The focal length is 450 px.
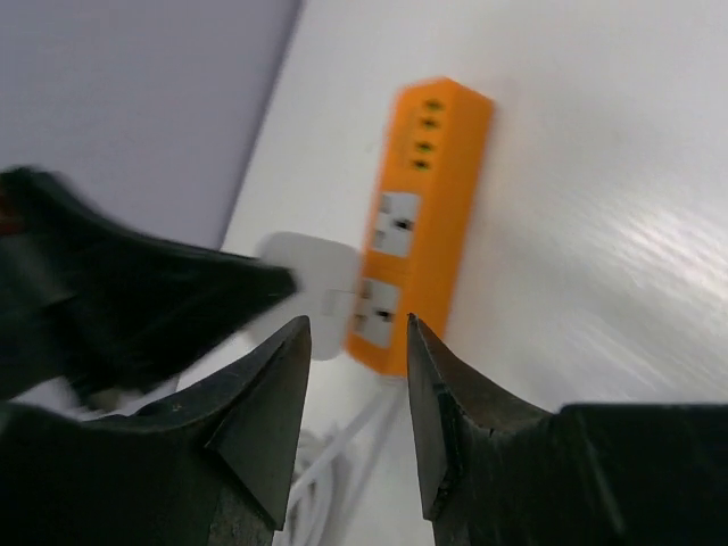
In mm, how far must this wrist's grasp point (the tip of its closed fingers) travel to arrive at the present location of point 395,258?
93

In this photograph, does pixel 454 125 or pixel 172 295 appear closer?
pixel 172 295

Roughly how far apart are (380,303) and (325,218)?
145mm

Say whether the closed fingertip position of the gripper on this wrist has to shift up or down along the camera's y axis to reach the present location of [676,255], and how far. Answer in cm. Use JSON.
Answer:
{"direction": "up", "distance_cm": 2.4}

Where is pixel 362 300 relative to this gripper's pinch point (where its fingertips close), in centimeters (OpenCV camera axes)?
(-0.1, -0.2, 10.5)

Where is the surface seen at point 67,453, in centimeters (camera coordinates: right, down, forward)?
(-2.6, 1.6, 3.8)

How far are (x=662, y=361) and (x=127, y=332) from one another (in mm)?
204

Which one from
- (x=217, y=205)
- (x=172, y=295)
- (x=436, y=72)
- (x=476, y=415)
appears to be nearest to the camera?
(x=476, y=415)

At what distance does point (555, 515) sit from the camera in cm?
3.4

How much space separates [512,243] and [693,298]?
80mm

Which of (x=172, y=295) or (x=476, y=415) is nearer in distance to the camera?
(x=476, y=415)

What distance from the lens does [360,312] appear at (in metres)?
0.25

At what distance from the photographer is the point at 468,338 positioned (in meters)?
0.23

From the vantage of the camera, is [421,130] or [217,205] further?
[217,205]

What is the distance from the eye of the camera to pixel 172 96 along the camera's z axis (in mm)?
468

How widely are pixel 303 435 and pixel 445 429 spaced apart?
0.31 m

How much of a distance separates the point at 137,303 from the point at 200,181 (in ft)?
1.25

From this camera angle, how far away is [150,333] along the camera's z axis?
0.19m

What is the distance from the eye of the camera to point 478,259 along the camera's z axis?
0.23 meters

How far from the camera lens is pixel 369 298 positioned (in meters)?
0.25

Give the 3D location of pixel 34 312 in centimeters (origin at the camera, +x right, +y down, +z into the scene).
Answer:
(-12.4, 1.5, 16.2)

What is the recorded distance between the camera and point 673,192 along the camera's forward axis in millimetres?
163

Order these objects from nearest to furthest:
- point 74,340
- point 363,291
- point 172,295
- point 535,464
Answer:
point 535,464 → point 74,340 → point 172,295 → point 363,291

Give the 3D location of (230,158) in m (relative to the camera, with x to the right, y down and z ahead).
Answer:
(-0.169, -0.133, 0.530)

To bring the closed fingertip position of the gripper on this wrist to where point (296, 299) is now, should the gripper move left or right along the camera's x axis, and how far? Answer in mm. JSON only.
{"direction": "left", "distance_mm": 35}

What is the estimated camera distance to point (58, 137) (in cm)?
44.0

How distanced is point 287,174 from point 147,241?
0.27 meters
